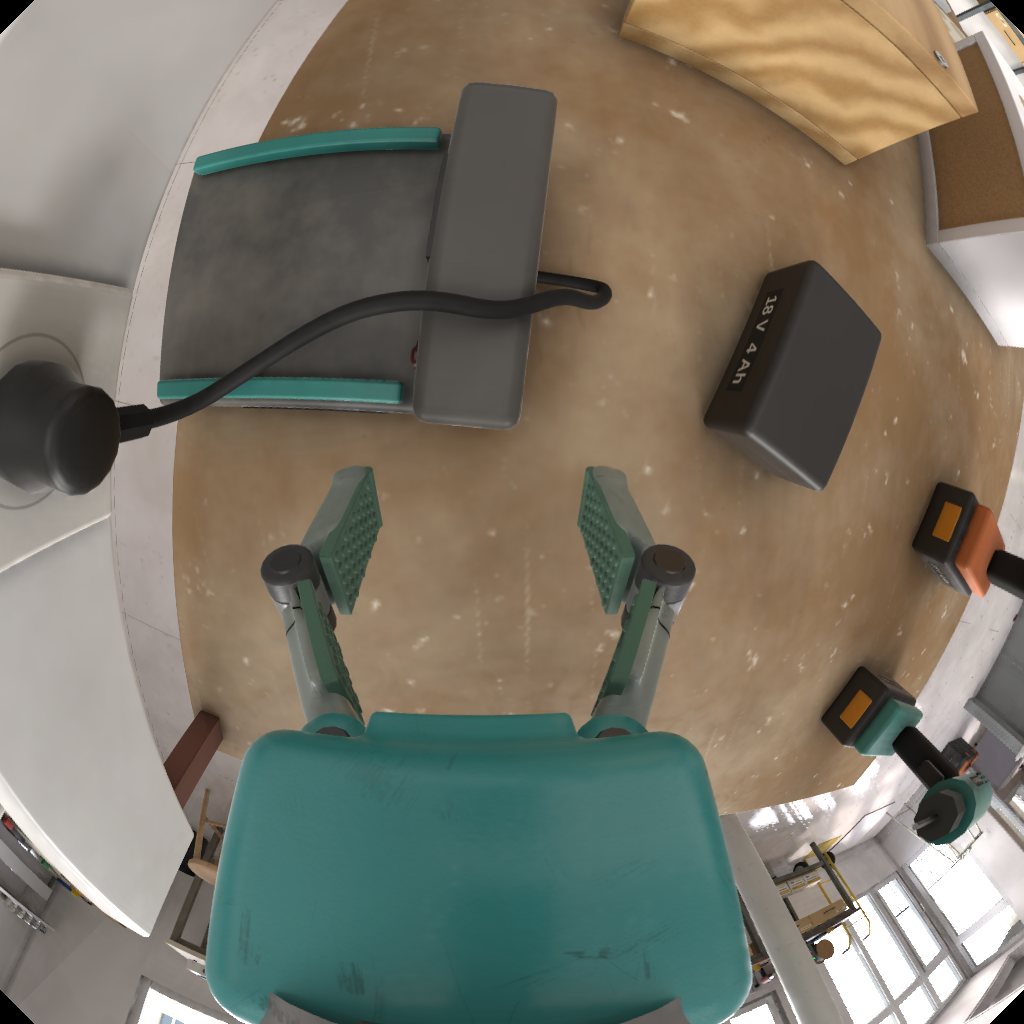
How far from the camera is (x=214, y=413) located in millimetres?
203

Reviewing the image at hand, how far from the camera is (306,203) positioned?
151 millimetres

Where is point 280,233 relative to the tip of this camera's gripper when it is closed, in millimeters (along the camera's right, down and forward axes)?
(-103, -137, 18)

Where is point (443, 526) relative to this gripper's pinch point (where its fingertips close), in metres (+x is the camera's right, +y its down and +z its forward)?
(-0.028, 0.008, 0.098)

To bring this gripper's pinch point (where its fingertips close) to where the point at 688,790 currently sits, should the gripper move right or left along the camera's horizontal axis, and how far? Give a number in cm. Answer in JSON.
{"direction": "right", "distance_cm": 3.4}

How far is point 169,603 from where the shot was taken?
3.715ft

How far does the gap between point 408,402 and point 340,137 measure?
143mm

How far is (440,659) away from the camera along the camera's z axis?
0.259 meters

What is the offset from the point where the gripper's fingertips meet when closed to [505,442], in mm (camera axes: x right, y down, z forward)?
(7, -37, 87)

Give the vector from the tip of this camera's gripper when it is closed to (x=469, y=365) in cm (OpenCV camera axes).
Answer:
(-0.4, -5.1, 0.4)

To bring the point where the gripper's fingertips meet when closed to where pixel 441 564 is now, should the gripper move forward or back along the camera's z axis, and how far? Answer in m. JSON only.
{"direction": "forward", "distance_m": 0.104}

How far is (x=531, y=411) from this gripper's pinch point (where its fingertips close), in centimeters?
10.1

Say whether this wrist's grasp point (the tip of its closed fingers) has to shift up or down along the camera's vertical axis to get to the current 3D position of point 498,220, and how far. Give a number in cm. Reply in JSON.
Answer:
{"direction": "up", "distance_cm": 10.3}

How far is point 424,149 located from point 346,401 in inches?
5.23

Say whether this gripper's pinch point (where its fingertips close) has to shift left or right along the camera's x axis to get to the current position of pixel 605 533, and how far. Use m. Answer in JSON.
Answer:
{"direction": "right", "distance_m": 0.037}

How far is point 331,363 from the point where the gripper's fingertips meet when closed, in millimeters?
108

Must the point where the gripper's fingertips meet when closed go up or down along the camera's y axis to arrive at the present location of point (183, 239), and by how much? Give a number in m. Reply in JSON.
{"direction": "up", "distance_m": 0.148}

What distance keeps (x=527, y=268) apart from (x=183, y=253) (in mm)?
191

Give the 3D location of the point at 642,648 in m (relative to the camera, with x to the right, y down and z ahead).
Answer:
(0.027, 0.028, 0.080)

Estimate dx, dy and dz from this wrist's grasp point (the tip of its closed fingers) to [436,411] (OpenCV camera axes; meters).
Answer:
(-0.016, -0.035, 0.008)
